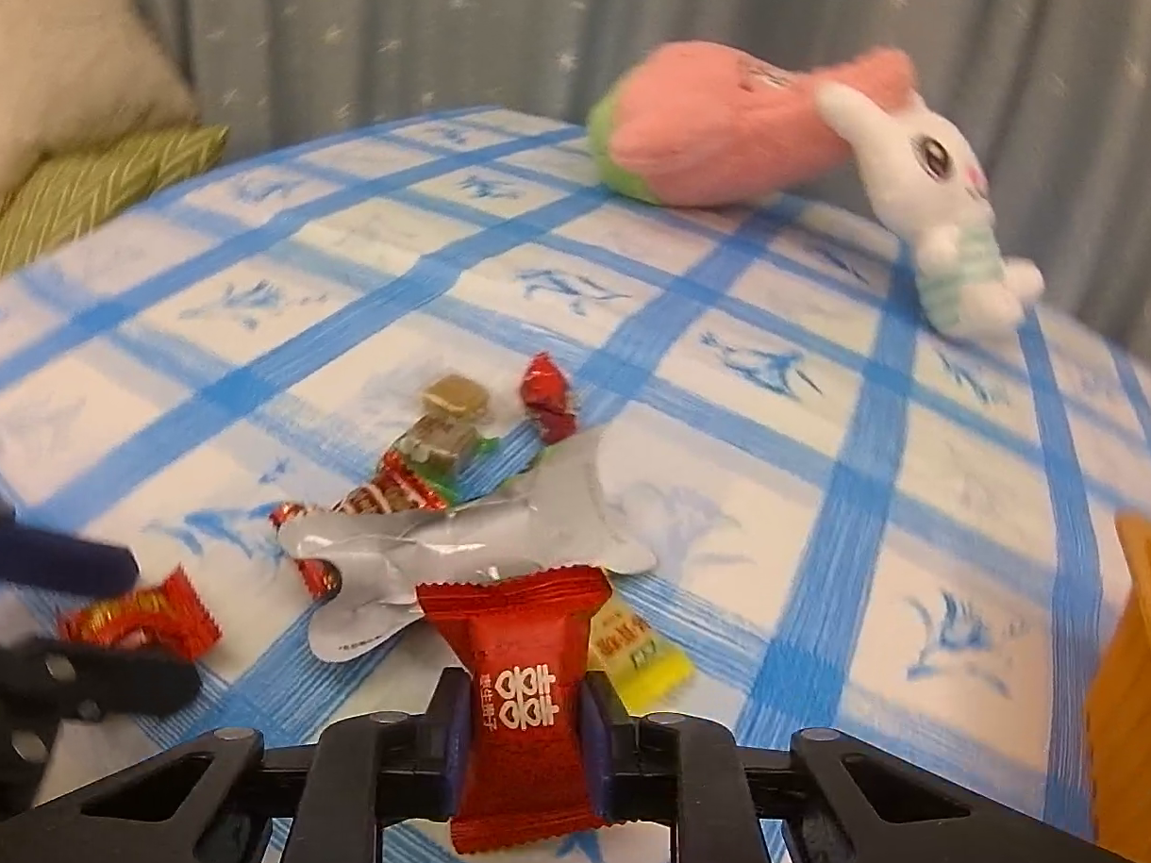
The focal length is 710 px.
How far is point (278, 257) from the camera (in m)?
0.357
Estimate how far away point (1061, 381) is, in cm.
39.0
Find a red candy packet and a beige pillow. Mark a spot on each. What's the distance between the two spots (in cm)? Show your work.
Red candy packet: pixel (517, 634), depth ≈ 13.6 cm
Beige pillow: pixel (35, 63), depth ≈ 69.4 cm
Offset in the image plane ≈ 100.1 cm
Depth offset = 69.4 - 13.6 = 55.8 cm
Total distance = sqrt(offset in the image plane^2 + depth offset^2) = sqrt(100.1^2 + 55.8^2) = 114.6 cm
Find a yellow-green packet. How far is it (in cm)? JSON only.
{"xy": [643, 664], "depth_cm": 19.0}
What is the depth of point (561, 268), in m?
0.373
